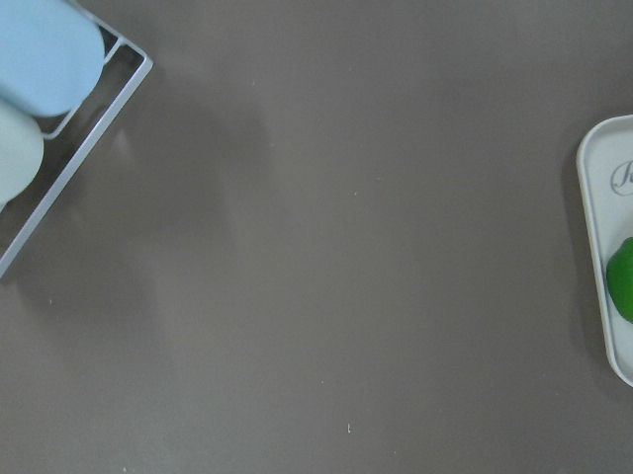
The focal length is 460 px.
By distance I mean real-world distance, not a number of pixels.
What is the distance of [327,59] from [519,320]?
26.2 cm

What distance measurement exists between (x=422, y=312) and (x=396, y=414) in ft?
0.28

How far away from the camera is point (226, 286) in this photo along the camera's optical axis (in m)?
0.38

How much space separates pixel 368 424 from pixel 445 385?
0.07m

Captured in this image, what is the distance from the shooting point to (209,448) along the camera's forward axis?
37.7cm

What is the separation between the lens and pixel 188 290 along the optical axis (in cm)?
37.5

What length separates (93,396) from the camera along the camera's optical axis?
377 mm

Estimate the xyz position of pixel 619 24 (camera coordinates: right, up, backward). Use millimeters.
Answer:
(245, 175, -369)

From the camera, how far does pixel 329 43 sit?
0.37m

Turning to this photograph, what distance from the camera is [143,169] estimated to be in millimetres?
374

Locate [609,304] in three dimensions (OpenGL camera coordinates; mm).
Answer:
(233, -52, -366)

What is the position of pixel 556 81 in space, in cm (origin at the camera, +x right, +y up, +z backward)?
(19.3, 12.8, -37.0)

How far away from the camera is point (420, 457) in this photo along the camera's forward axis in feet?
1.23

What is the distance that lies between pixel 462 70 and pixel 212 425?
0.35 metres

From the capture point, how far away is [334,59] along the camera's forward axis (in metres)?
0.37

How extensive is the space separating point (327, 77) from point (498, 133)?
0.477ft

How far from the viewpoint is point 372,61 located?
0.37 m
